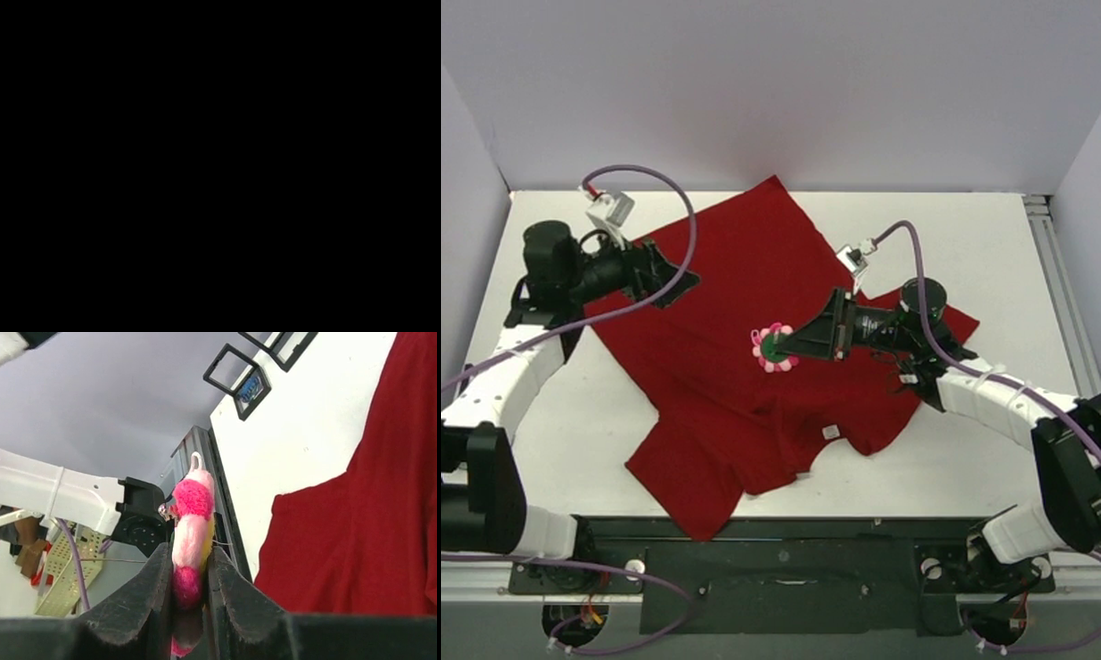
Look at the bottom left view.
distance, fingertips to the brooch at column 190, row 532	0.031 m.
